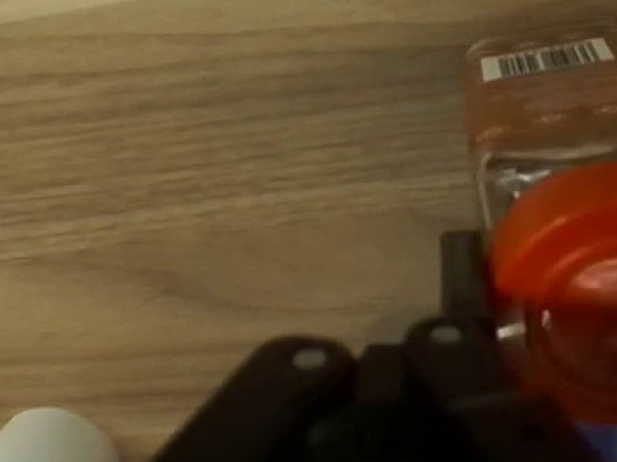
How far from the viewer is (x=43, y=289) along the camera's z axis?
0.313 m

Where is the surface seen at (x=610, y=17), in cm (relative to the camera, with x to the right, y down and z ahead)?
(8.1, -5.7, 22.9)

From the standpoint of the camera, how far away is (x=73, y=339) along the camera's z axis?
31.9 centimetres

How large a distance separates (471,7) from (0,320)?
19.2 centimetres

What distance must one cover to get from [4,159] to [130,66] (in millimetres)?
55

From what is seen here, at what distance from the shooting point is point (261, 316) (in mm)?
297

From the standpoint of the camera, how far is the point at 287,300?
0.959 feet

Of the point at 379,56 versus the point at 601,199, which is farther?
the point at 379,56

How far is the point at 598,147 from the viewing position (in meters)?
0.157

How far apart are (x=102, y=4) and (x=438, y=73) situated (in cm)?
9.8

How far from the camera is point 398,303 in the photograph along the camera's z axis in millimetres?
283

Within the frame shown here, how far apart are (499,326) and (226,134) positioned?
149mm

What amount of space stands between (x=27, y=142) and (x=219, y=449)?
0.679ft

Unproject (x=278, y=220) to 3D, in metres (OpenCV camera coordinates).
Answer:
(-0.009, -0.003, 0.280)

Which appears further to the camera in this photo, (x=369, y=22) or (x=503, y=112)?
(x=369, y=22)

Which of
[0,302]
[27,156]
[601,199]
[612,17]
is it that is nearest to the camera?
[601,199]

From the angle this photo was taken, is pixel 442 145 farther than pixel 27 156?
No

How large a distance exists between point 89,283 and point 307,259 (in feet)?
0.244

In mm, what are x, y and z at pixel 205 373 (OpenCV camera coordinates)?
(-34, 48, 313)

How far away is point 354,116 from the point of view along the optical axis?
259mm

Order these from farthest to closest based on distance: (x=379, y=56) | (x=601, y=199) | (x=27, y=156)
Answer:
(x=27, y=156) → (x=379, y=56) → (x=601, y=199)

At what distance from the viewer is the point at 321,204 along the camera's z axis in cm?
27.4

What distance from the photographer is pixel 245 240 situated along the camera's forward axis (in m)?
0.286
